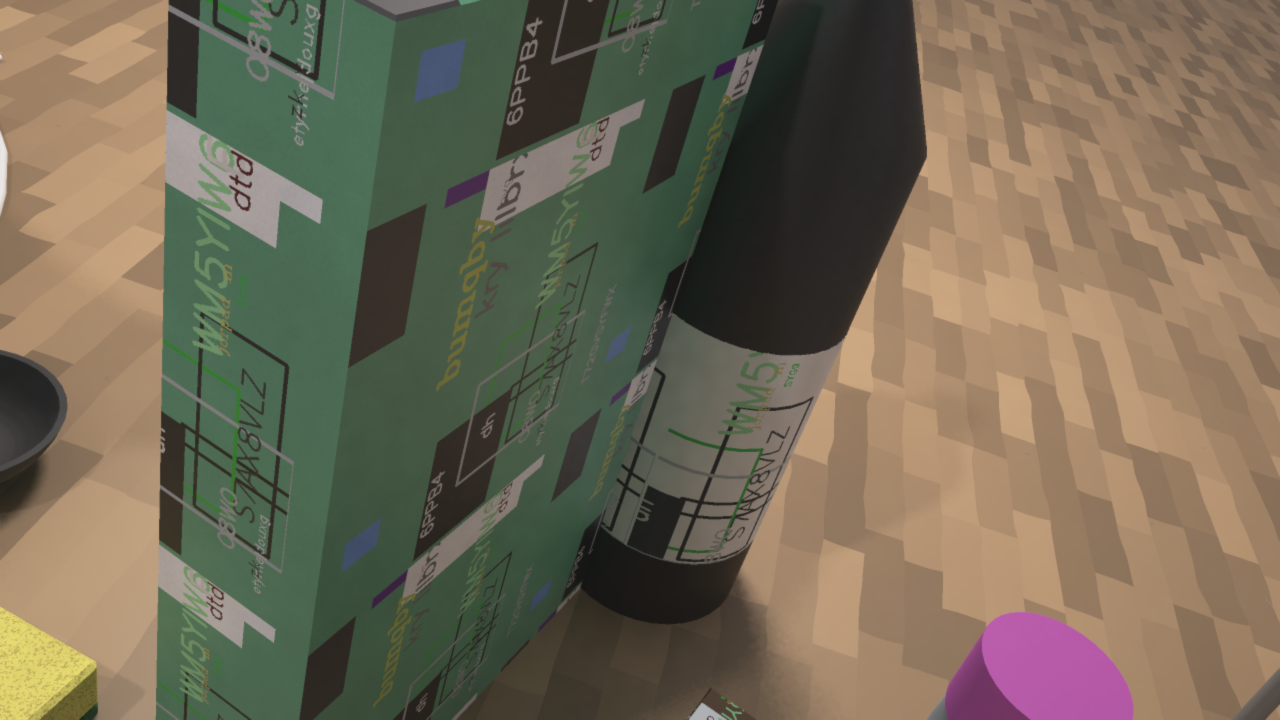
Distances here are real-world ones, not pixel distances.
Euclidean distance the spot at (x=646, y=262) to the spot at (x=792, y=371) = 90 mm
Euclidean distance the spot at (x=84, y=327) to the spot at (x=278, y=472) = 361 mm
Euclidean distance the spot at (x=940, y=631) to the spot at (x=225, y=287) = 414 mm
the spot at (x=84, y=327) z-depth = 563 mm
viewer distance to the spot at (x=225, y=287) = 243 mm
